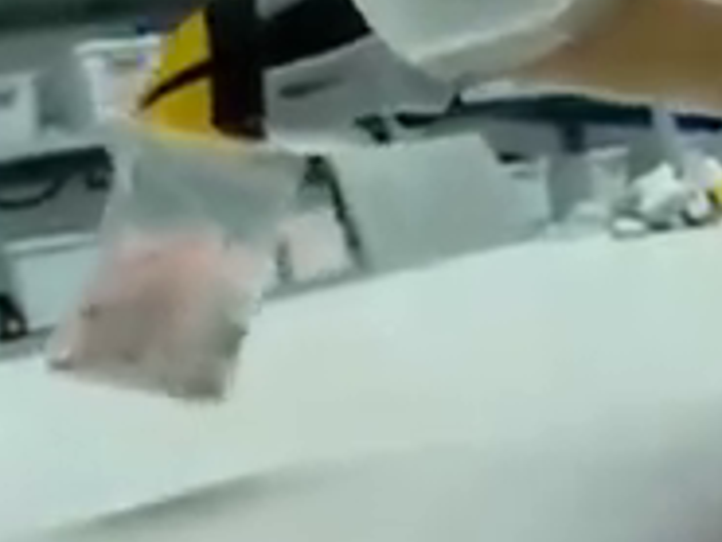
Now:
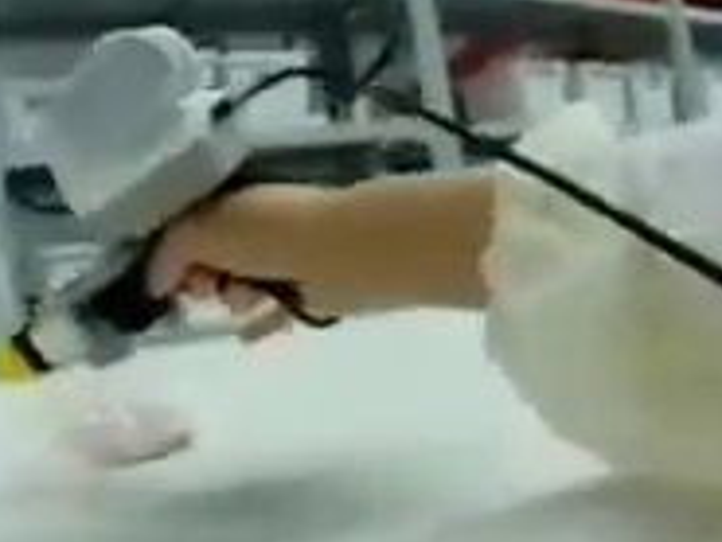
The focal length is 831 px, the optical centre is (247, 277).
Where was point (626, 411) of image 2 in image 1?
moved
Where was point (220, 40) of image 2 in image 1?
[162, 23]
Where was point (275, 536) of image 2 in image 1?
[212, 513]
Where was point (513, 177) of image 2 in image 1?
moved
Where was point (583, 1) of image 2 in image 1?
out of view
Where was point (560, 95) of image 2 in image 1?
hidden
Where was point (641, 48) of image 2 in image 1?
hidden
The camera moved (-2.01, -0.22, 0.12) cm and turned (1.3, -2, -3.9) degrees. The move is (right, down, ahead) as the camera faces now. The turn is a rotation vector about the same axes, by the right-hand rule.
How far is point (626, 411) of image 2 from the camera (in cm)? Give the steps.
Match in image 1: it moved, so can't triangulate
Depth by eye ~ 25.0 cm
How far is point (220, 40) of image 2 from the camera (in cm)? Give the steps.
Match in image 1: (162, 23)
Lens distortion: too large to triangulate
Depth by eye ~ 316.6 cm
